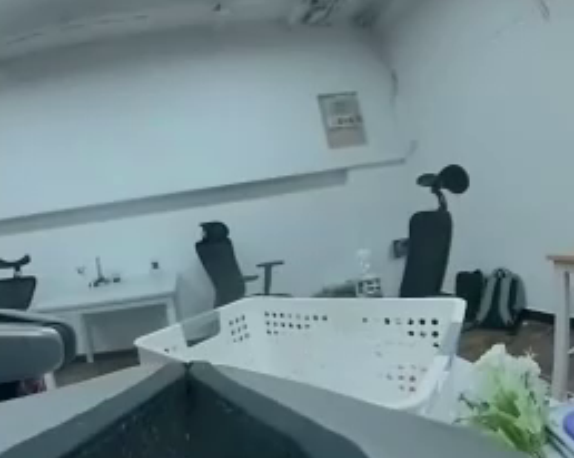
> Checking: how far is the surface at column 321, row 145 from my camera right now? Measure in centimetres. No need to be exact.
333
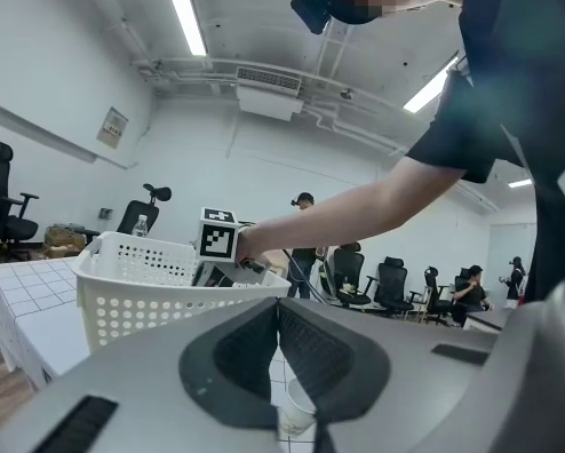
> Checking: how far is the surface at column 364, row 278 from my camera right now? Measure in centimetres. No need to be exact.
286
